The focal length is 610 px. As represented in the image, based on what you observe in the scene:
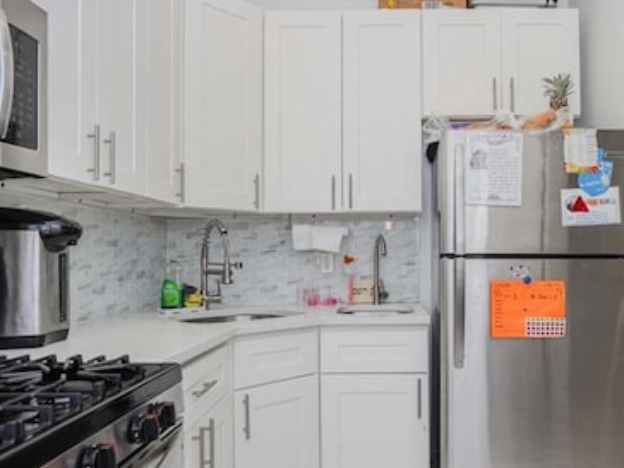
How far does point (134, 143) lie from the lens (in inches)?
86.6

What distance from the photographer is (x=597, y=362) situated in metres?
2.26

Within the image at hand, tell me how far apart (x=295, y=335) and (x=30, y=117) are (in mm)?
1362

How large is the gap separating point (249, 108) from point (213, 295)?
39.2 inches

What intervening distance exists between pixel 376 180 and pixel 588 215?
3.40ft

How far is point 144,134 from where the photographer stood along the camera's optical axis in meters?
2.28

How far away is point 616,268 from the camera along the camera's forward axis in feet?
7.38

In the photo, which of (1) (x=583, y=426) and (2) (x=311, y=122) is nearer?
(1) (x=583, y=426)

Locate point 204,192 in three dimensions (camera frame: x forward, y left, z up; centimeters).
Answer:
(272, 46, 18)

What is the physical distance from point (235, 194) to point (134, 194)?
27.1 inches

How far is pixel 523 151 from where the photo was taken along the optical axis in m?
2.30

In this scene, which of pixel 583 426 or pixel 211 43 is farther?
pixel 211 43

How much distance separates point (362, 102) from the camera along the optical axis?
2.95m

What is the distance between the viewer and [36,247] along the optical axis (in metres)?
1.85

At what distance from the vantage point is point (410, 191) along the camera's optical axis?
2.92 meters

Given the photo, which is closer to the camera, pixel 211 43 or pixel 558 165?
pixel 558 165

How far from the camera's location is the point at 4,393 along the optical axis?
47.4 inches

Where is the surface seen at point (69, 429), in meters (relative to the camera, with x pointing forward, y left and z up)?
(1.08, 0.40, -0.32)

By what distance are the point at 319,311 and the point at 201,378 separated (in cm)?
101

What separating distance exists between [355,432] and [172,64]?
5.60 ft

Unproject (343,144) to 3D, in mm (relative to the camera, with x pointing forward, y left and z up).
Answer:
(2957, -160, 434)
